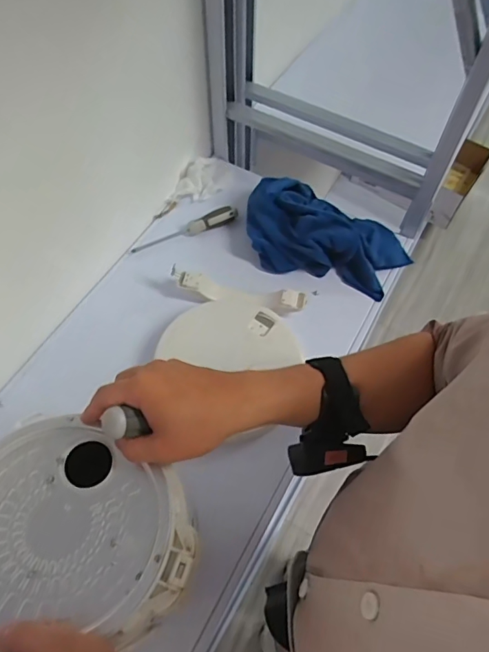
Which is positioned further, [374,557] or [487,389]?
[374,557]

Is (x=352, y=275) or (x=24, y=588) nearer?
(x=24, y=588)

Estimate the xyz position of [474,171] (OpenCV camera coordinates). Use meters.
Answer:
(1.014, -0.681, 2.071)

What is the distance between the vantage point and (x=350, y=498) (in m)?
0.396

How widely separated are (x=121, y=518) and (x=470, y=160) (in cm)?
209.0

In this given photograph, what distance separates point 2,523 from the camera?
1.344ft

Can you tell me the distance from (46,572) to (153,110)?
70.5 centimetres

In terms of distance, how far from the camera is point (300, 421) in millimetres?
437

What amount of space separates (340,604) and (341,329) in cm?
51.3

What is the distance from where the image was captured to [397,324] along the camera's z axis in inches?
78.66

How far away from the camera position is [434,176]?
2.548ft

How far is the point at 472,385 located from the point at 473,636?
0.144 metres

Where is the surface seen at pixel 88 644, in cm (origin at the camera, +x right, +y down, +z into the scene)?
(-11.3, 23.1, 34.5)

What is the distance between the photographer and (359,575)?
327 millimetres

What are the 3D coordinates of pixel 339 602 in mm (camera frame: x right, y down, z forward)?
(65, 189, 318)

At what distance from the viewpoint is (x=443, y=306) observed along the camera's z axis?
2.079 metres

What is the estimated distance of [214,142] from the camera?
0.920 meters

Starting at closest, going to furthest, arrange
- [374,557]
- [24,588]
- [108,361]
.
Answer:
[374,557] → [24,588] → [108,361]

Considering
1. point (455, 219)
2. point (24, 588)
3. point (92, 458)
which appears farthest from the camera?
point (455, 219)

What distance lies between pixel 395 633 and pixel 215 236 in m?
0.662

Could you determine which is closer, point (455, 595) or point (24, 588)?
point (455, 595)

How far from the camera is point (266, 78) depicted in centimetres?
205.0

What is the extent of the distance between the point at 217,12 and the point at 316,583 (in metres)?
0.785
